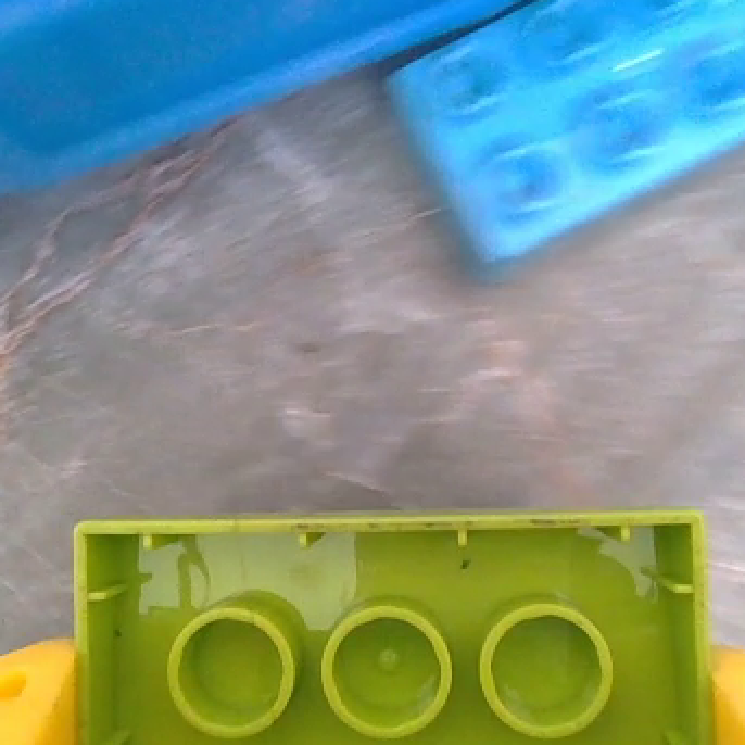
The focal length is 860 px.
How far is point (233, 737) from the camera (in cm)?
8.8
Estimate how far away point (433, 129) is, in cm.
12.0
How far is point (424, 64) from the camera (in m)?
0.121
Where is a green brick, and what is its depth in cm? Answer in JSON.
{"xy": [426, 678], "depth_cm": 8.7}
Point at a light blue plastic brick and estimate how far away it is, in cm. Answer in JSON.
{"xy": [600, 92], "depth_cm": 12.1}
